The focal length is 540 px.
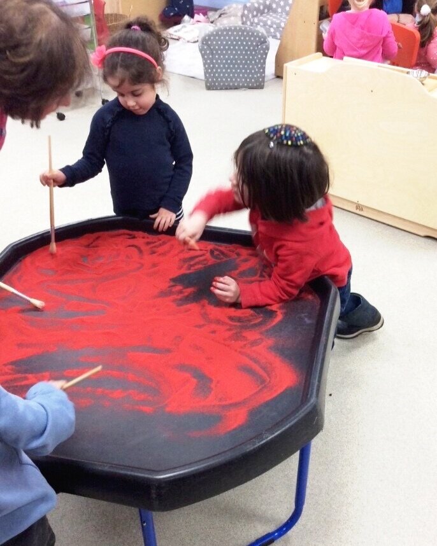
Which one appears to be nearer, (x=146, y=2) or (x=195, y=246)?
(x=195, y=246)

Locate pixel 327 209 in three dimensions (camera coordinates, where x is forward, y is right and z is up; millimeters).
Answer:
(1166, 233, 136)

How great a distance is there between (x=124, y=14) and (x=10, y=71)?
362 cm

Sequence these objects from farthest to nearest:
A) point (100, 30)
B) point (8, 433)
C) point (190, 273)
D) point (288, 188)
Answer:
point (100, 30) → point (190, 273) → point (288, 188) → point (8, 433)

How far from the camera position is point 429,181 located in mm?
1919

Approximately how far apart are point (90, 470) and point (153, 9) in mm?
4481

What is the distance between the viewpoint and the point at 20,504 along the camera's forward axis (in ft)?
2.40

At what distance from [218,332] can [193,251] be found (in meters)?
0.32

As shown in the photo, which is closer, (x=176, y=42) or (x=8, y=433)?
(x=8, y=433)

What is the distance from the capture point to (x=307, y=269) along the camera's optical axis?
1.13 meters

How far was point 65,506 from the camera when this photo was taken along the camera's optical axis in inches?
47.2

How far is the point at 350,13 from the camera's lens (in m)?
2.47

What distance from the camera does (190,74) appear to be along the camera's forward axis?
3713mm

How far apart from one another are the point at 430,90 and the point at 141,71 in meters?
1.08

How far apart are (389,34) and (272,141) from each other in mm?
1736

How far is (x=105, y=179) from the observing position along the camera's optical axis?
8.21 feet

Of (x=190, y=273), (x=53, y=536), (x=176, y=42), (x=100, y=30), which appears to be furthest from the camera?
(x=176, y=42)

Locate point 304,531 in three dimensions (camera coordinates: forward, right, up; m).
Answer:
(1.15, 0.18, -0.55)

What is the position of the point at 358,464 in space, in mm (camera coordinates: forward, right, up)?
(1265, 325, -447)

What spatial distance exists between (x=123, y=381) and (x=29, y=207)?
5.16ft

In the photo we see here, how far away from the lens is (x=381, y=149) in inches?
78.4

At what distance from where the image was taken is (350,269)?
50.8 inches
